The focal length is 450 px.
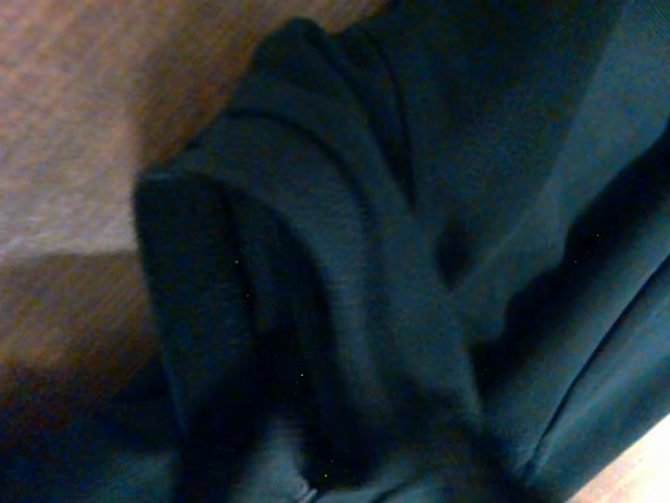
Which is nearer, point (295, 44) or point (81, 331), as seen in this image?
point (295, 44)

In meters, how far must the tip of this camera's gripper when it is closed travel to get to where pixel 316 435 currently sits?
0.022

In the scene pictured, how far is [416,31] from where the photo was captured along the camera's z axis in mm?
111

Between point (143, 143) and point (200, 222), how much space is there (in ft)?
0.101

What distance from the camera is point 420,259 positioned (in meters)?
0.105

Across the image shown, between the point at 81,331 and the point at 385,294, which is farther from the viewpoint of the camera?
the point at 81,331

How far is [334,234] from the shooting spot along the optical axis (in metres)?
0.093

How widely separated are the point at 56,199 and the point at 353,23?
86 mm

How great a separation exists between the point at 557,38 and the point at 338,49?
0.059 meters

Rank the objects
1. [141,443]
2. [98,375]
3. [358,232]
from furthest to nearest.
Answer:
[98,375], [141,443], [358,232]

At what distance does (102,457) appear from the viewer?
116 millimetres

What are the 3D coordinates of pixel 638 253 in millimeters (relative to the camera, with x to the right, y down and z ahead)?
(102, 1, 144)

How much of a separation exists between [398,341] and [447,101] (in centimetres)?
6.2

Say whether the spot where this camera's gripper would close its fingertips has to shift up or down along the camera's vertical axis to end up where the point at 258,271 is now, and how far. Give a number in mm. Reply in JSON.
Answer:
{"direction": "up", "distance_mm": 29}

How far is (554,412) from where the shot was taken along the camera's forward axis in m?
0.158

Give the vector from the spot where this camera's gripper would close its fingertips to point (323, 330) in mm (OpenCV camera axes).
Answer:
(-9, -16, 6)

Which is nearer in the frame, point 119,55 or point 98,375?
point 119,55

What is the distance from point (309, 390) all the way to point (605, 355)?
0.376 feet

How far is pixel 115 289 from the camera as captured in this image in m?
0.128

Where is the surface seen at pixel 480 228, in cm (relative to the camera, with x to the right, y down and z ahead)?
(4.2, -0.7, 12.8)

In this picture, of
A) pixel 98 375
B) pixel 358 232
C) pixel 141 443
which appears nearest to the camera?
pixel 358 232

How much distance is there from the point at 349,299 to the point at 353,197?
0.071 ft

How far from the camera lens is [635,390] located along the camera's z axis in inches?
7.59

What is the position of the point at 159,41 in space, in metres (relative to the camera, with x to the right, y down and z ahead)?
(-0.040, -0.048, 0.107)

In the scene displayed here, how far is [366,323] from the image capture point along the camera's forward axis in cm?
10.0

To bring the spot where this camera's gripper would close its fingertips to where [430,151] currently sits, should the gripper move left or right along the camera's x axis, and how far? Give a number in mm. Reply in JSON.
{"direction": "right", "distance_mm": 19}

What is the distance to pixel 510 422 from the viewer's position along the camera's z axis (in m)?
0.150
